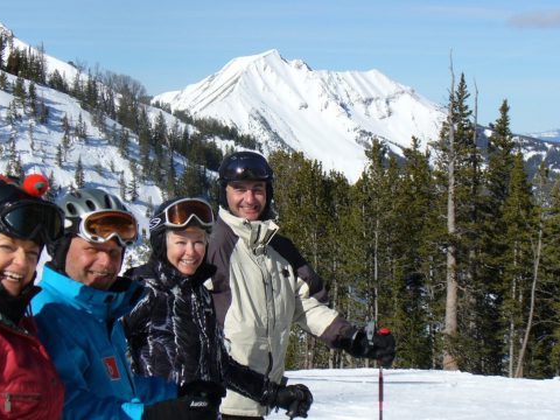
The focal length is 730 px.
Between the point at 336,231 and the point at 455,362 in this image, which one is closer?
the point at 455,362

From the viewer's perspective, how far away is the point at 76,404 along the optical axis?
2.30 m

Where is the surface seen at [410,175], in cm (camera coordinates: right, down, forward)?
(692, -183, 3903)

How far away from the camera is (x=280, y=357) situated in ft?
13.6

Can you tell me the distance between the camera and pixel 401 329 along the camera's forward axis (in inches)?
1235

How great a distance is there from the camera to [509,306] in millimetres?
29984

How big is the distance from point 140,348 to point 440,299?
29162 millimetres

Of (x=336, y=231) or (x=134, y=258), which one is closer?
(x=336, y=231)

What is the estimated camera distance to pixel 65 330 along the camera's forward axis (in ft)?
7.94

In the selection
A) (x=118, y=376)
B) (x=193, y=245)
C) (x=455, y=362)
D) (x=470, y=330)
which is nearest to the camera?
(x=118, y=376)

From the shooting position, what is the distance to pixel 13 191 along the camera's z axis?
2.15 m

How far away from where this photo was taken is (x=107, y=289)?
272cm

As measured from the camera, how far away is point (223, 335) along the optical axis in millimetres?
3582

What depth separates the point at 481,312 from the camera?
31765 millimetres

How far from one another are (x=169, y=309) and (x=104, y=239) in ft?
2.12

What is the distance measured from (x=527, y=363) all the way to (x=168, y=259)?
1276 inches

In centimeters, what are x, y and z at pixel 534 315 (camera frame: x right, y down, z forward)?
(1098, 455, 3176)

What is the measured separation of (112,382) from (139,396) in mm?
270

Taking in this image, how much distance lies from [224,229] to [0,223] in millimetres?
2107

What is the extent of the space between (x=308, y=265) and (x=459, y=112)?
26050 mm

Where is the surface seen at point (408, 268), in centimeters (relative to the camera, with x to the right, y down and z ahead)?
(610, 279, 3473)

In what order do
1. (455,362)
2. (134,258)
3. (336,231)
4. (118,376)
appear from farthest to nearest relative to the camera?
1. (134,258)
2. (336,231)
3. (455,362)
4. (118,376)

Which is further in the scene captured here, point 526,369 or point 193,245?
point 526,369
